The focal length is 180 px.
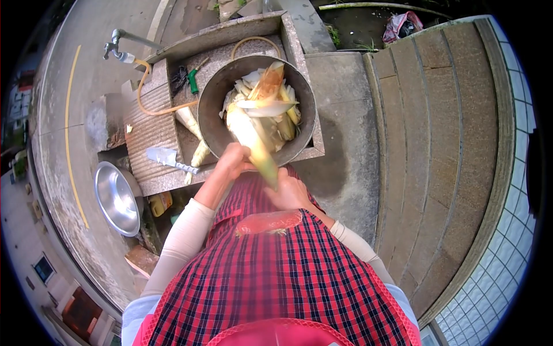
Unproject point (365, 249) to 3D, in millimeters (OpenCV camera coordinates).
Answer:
(213, 168, 324)

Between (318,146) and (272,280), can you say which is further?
(318,146)

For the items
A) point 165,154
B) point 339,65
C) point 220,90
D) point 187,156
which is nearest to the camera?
point 220,90

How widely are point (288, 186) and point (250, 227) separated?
0.117 metres

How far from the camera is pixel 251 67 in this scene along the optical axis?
1.495 feet

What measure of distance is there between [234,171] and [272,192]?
0.320 ft

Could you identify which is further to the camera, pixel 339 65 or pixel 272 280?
pixel 339 65

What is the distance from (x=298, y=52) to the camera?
1.718ft

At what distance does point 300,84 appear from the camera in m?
0.441

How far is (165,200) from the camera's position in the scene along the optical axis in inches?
39.45

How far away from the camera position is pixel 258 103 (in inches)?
16.13

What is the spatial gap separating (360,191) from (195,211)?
53.02 inches

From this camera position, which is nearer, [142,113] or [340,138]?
[142,113]

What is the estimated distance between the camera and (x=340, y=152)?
1.236 metres

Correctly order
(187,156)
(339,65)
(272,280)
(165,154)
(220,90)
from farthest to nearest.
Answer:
1. (339,65)
2. (187,156)
3. (165,154)
4. (220,90)
5. (272,280)

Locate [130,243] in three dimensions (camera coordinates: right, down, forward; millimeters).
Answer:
(-772, 391, 697)

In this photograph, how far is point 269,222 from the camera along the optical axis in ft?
1.041

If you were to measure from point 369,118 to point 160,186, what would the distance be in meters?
1.393

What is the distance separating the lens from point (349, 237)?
13.30 inches

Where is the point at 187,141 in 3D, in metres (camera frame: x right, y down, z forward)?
(-0.401, -0.154, 0.788)

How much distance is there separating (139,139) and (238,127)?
1.643 feet

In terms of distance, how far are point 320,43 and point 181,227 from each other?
1505 mm

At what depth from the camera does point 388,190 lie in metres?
1.199
